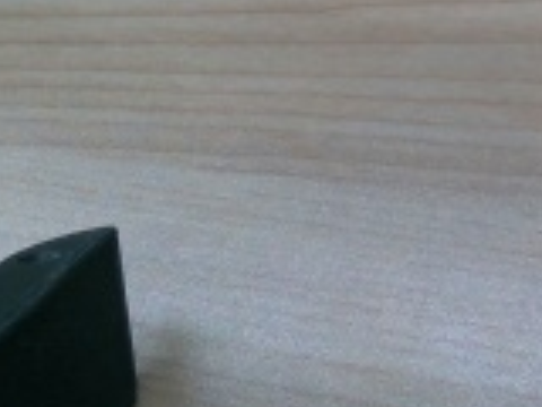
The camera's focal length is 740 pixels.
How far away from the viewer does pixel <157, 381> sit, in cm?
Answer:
10
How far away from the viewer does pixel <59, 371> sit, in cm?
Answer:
7
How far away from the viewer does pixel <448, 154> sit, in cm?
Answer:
11
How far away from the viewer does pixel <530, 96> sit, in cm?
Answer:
11
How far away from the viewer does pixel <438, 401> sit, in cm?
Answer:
9
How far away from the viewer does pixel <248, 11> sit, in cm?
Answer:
13
